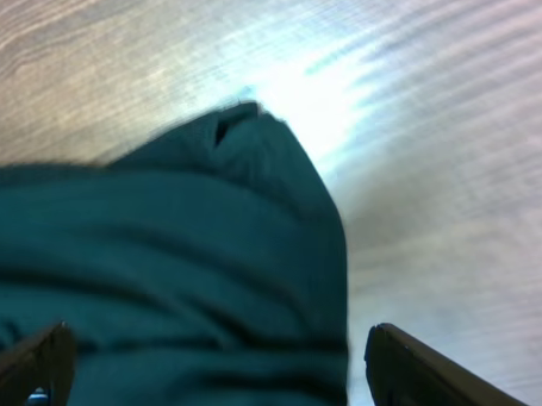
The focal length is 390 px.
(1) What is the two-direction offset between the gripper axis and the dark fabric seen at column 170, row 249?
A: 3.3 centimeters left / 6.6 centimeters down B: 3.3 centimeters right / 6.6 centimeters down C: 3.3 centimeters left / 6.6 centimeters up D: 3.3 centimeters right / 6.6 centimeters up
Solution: A
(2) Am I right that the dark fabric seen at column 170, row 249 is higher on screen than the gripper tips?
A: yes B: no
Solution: A
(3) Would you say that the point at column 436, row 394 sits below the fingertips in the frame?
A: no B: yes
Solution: B
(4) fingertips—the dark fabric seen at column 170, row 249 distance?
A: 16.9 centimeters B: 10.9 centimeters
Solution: A
